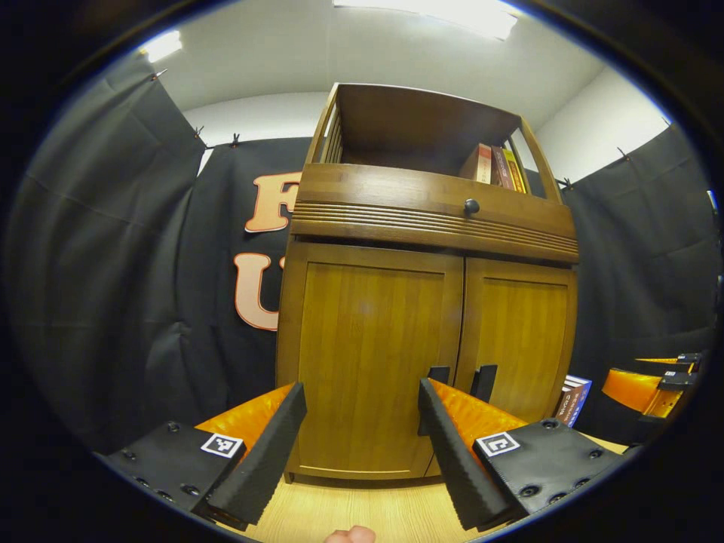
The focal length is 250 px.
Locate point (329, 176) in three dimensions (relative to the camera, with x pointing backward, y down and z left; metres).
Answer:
(-0.371, -0.179, 0.053)

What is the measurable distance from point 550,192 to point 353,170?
47.5 cm

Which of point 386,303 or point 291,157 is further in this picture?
point 291,157

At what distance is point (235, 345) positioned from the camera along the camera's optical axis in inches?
32.29

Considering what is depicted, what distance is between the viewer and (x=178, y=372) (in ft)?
2.17

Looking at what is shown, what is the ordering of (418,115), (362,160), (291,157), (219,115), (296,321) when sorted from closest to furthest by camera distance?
1. (296,321)
2. (418,115)
3. (362,160)
4. (291,157)
5. (219,115)

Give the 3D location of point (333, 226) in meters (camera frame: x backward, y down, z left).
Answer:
(-0.354, -0.077, 0.042)

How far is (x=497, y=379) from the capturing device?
338mm

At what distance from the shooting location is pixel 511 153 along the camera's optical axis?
1.828 ft

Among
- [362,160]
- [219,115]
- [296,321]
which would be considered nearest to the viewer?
[296,321]

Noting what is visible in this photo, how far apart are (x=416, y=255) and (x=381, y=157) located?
24.43 inches

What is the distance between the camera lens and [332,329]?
0.34 m

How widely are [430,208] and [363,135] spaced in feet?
1.85

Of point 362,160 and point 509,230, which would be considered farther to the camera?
point 362,160

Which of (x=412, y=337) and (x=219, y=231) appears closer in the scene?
(x=412, y=337)

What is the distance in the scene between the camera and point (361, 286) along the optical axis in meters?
0.35

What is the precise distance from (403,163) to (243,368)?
1087 mm

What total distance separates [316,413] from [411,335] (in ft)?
0.70

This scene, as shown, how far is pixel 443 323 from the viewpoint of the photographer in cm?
35.0

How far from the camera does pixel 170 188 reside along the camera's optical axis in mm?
686

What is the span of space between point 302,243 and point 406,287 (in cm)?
17.4

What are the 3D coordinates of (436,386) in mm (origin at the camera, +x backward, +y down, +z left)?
(-136, 85, -49)

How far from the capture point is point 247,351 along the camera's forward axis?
814mm
